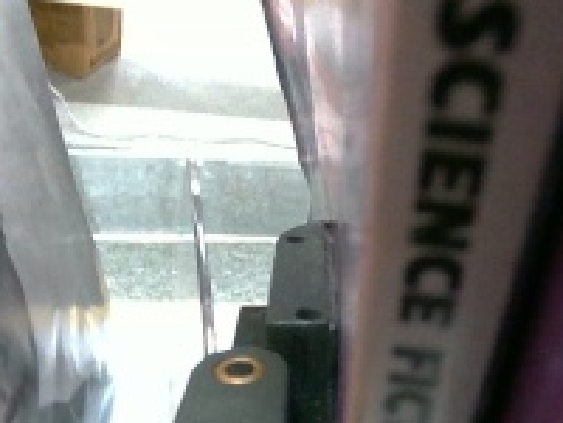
1. 3 m: is the spot at x=235, y=4 farther than that from the camera? Return a boolean.
False
2. Range to the spot at x=212, y=102, in m? Reply in plain English.
Approximately 1.772 m.
3. Estimate the real-world distance between the spot at x=212, y=102 and the spot at x=260, y=387. Report lengths in m. Reply in plain English.
The distance is about 1.739 m.
4. Which one's nearer, the spot at x=229, y=54 or the spot at x=285, y=339? Reply in plain English.
Should be the spot at x=285, y=339.
